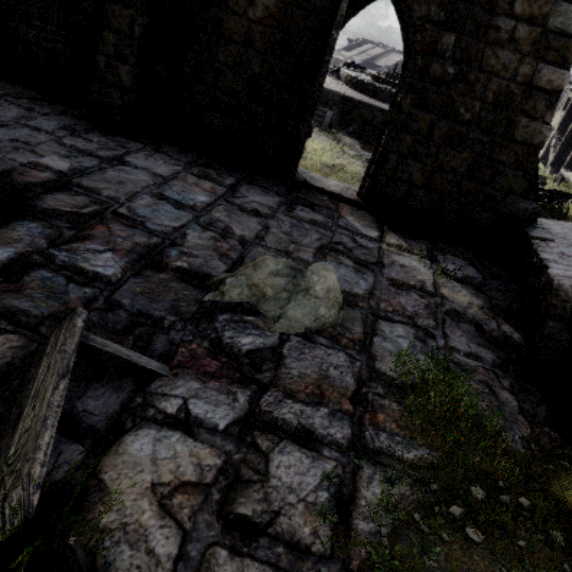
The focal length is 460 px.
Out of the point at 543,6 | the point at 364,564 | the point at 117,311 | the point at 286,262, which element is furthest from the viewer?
the point at 543,6

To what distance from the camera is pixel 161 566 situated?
3.21 meters

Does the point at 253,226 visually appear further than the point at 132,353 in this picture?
Yes

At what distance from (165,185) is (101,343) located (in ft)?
13.1

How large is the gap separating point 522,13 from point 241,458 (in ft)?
25.8

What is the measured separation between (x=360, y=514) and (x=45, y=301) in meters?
3.46

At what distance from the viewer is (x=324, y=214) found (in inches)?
332

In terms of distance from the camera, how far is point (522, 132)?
7791 millimetres

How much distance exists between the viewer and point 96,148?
795 cm

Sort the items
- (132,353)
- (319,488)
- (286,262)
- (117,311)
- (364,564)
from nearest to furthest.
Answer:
(364,564)
(319,488)
(132,353)
(117,311)
(286,262)

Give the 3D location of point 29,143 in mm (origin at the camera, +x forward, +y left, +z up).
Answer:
(7383, 4058, 2299)

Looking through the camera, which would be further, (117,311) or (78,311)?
(117,311)

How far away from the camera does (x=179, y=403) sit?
166 inches

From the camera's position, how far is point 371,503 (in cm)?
392

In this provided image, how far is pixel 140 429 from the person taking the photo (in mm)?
3921

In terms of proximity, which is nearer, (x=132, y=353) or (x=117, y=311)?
(x=132, y=353)

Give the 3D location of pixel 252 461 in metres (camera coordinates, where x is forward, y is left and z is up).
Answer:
(3.95, 0.25, -1.36)

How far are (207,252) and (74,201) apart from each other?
1937mm

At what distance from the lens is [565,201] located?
19.4 metres

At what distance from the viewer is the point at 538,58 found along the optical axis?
717 cm

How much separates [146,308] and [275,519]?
245 cm

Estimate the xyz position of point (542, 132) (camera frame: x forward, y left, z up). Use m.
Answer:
(7.71, -4.62, 2.77)

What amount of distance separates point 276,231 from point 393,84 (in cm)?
2212
